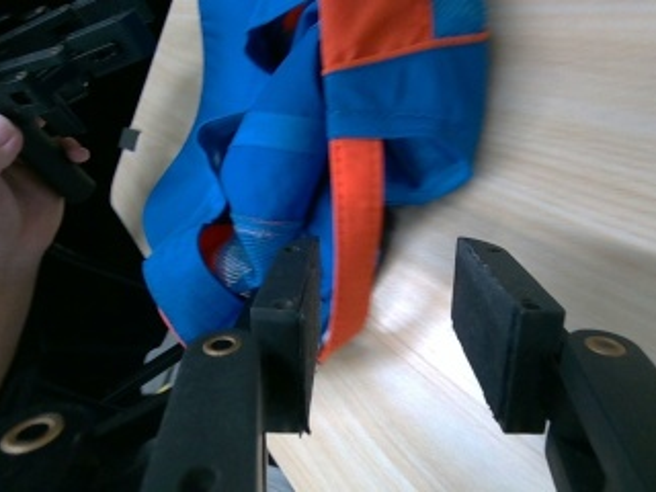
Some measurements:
what is distance of the point at (470, 312) to the camera
In m, please.
=> about 0.091 meters
what is distance of the point at (439, 253) to the camera
In m, please.
=> about 0.147 meters
what is distance of the point at (244, 349) to the camera
In m, please.
=> about 0.070 meters
what is distance of the cap at (275, 154) to the camera
In m, please.
=> about 0.174 meters
